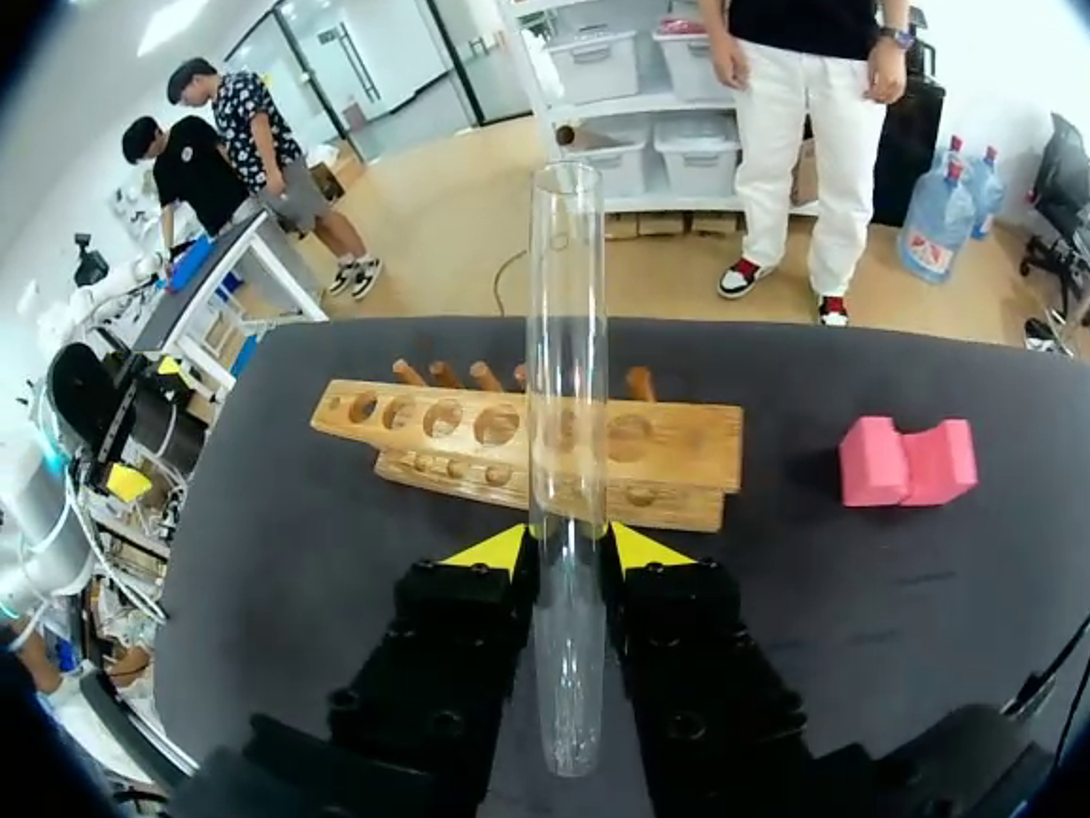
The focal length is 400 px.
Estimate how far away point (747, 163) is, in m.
0.88
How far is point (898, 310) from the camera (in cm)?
105.0
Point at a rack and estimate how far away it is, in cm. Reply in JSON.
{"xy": [418, 424], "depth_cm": 18.8}
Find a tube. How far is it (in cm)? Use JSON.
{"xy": [565, 322], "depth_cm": 10.3}
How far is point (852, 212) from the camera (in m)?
0.75
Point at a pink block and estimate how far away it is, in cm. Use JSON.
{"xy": [898, 463], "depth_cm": 16.6}
